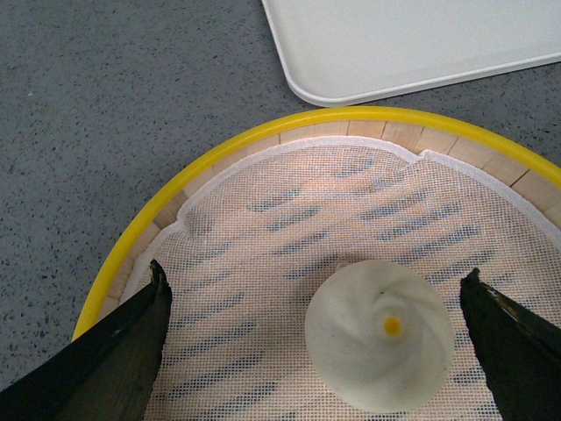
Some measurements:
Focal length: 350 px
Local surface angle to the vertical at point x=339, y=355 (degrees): 51
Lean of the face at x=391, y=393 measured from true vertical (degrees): 55
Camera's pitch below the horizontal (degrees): 63
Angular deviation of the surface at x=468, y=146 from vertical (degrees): 6
